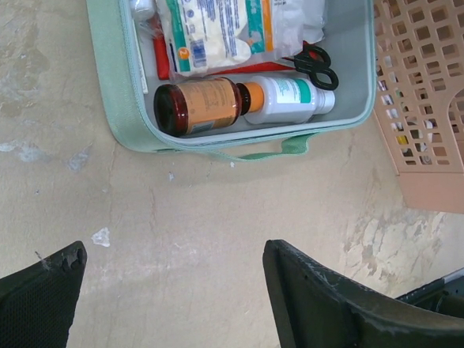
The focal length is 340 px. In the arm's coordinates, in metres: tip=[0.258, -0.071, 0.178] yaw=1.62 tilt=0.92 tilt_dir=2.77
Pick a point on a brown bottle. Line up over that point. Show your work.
Brown bottle: pixel (198, 105)
Going straight down, the gripper lands at: (99, 215)
Gap right in the picture: about 0.069 m
Gap up in the picture: about 0.092 m
Picture right, in the arm's axes = (cos(yaw), sin(yaw)) = (cos(1.62), sin(1.62)) = (-0.049, 0.999)
Picture up, in the arm's axes = (-sin(yaw), cos(yaw)) = (-0.999, -0.049)
Move = gap right * picture right + gap up * picture up = 0.069 * (-0.049, 0.999) + 0.092 * (-0.999, -0.049) = (-0.095, 0.064) m
Goal = tip + move = (0.258, -0.071) + (-0.095, 0.064) = (0.163, -0.007) m
Distance to move = sqrt((-0.095)^2 + 0.064^2) = 0.115 m
Lined up before the move (within 0.02 m)? 0.115 >= 0.02, so no
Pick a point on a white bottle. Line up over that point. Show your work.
White bottle: pixel (286, 92)
Going straight down, the gripper lands at: (99, 215)
Gap right in the picture: about 0.163 m
Gap up in the picture: about 0.114 m
Picture right, in the arm's axes = (cos(yaw), sin(yaw)) = (cos(1.62), sin(1.62)) = (-0.049, 0.999)
Picture up, in the arm's axes = (-sin(yaw), cos(yaw)) = (-0.999, -0.049)
Move = gap right * picture right + gap up * picture up = 0.163 * (-0.049, 0.999) + 0.114 * (-0.999, -0.049) = (-0.122, 0.157) m
Goal = tip + move = (0.258, -0.071) + (-0.122, 0.157) = (0.136, 0.086) m
Distance to move = sqrt((-0.122)^2 + 0.157^2) = 0.199 m
Lined up before the move (within 0.02 m)? 0.199 >= 0.02, so no
